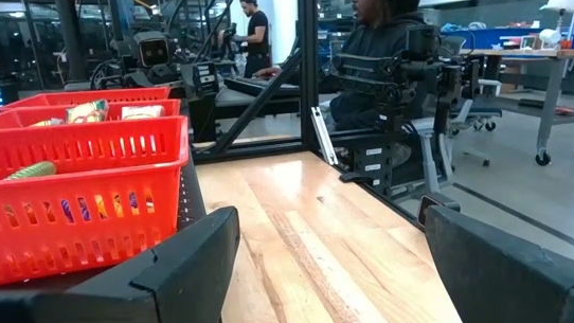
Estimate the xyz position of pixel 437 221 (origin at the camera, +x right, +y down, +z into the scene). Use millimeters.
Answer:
(44, 17, 97)

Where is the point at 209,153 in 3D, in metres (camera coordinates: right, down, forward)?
(-0.173, -0.019, 0.777)

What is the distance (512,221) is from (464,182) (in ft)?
2.060

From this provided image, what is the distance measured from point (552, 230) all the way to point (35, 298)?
2597mm

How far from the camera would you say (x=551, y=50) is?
283.0 centimetres

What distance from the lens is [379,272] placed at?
15.51 inches

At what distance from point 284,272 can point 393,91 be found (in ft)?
2.088

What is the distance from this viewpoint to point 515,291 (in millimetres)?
66

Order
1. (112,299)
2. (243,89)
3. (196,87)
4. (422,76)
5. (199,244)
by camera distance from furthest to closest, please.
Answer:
(243,89)
(422,76)
(196,87)
(199,244)
(112,299)

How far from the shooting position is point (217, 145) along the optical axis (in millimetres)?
781

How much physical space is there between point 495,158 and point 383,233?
3333 millimetres

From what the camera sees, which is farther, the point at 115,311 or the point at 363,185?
the point at 363,185

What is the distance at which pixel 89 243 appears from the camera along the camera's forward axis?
6.93 inches

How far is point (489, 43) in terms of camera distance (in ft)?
11.414

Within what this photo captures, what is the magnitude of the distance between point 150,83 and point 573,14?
3.673m

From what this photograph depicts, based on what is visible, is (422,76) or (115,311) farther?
(422,76)

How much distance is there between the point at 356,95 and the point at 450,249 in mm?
960

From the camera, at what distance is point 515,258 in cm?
6.7

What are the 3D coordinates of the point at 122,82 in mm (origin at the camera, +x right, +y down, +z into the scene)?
(-249, -121, 527)

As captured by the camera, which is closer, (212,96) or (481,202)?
(212,96)

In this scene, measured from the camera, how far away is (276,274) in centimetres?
39.9

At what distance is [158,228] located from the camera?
0.596ft

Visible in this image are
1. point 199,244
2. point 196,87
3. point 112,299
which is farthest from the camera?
point 196,87
